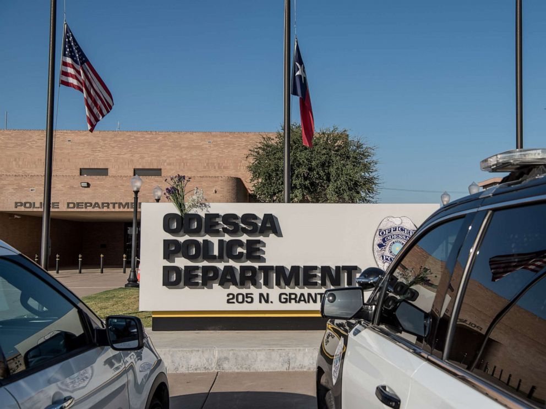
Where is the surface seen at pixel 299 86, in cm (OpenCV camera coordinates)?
(59, -266, 1327)

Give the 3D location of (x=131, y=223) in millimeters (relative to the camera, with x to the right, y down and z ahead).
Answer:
(-10410, 1400, 43719)

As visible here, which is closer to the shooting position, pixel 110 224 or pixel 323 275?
pixel 323 275

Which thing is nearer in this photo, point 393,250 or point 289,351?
point 289,351

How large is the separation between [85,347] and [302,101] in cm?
1127

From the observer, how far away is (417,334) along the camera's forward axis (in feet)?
7.84

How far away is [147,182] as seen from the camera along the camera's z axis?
34875mm

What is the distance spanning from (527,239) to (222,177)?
33135mm

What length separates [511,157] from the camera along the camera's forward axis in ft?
7.18

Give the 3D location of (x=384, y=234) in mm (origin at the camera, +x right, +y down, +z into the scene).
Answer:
(1881, 506, 10008)

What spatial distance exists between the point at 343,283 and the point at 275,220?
1.57m

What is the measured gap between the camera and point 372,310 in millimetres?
3252

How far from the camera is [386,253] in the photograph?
10.0m

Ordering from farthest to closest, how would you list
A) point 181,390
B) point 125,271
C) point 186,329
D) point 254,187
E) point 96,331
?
point 254,187
point 125,271
point 186,329
point 181,390
point 96,331

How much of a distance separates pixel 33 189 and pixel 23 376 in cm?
3409

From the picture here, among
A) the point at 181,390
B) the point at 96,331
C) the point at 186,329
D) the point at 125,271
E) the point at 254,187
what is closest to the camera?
the point at 96,331

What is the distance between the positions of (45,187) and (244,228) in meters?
4.11

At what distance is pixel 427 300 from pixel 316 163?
110ft

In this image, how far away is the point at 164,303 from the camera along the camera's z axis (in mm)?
9805

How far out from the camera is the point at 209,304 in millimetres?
9875

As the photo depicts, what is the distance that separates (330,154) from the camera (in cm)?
3644

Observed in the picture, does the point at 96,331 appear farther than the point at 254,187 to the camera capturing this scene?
No

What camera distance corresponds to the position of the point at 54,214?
36.2 meters
